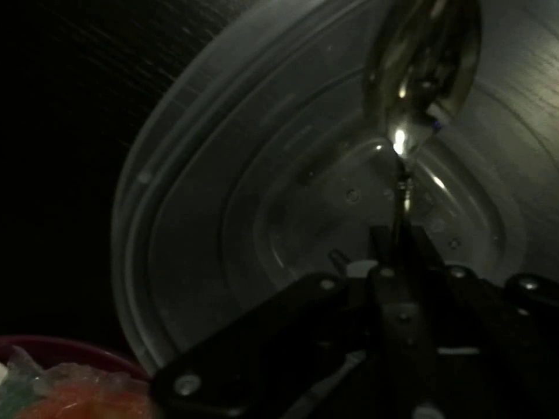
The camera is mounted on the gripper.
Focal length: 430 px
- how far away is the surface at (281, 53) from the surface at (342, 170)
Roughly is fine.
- 6cm
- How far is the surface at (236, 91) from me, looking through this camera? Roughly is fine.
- 19cm
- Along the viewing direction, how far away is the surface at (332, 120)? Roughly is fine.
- 19cm
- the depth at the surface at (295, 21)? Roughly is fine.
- 19cm
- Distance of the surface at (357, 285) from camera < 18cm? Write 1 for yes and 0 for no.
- 1
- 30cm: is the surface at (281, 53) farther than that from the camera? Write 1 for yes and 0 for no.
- 0
